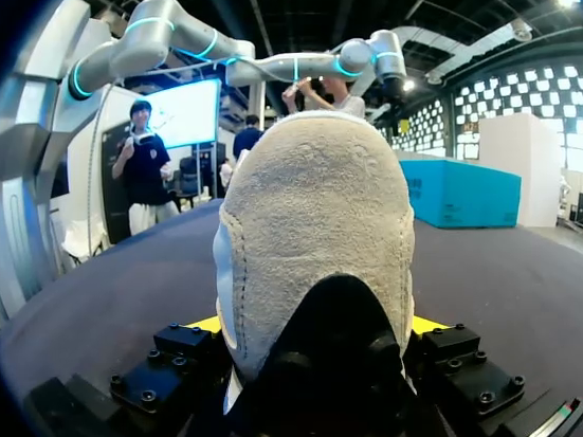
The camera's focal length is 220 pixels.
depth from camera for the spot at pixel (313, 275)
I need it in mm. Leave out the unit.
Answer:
57
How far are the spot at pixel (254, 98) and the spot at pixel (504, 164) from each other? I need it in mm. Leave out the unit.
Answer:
6576
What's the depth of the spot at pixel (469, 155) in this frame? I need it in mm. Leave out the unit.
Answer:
4365
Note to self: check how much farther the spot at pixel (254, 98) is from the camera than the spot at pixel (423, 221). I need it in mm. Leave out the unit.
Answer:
5018
